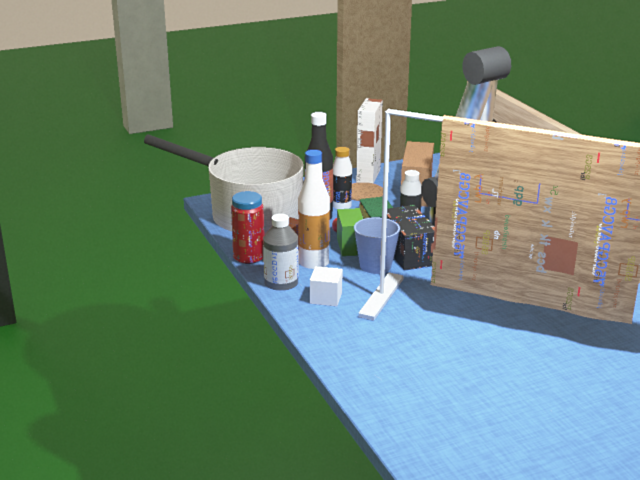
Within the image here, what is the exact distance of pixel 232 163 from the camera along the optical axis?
215.5 cm

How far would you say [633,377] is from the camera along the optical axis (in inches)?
62.63

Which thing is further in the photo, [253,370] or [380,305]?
[253,370]

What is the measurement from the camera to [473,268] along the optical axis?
169.2cm

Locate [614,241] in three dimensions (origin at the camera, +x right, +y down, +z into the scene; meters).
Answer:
(0.472, 0.002, 1.571)

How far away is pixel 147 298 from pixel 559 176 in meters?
2.102

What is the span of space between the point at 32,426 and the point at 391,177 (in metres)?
1.281

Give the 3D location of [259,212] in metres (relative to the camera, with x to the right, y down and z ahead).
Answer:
(-0.116, -0.053, 1.883)

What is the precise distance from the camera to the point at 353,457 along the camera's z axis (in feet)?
8.716

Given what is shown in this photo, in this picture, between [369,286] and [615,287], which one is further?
[369,286]

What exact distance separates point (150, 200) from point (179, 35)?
8.255 ft

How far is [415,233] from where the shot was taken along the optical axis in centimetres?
187.7

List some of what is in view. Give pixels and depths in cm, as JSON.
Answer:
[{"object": "block", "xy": [326, 286], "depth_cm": 177.0}]

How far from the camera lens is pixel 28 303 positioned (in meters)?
3.369

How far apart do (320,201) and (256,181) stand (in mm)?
377

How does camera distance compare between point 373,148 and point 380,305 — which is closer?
point 380,305

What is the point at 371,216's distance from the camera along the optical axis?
2.049m

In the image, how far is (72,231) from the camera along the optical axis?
3.854 m
